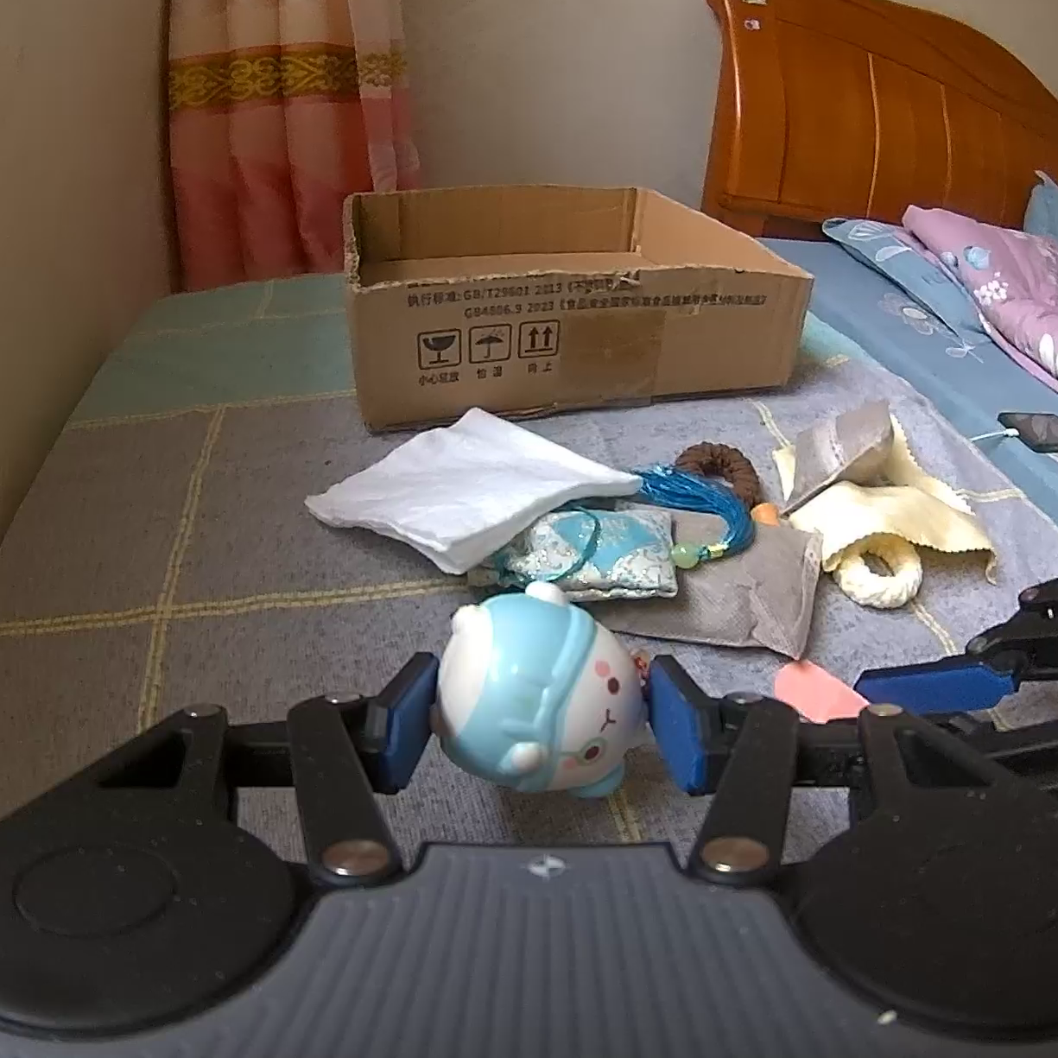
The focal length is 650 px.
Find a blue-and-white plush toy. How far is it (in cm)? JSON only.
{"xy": [541, 705], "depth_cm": 12.2}
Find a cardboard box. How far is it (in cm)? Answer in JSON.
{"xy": [507, 300], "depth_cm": 28.3}
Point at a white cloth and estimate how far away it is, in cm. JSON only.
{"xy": [459, 490], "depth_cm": 23.4}
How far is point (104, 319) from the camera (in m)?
0.42
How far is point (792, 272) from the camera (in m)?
0.33
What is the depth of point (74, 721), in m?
0.17
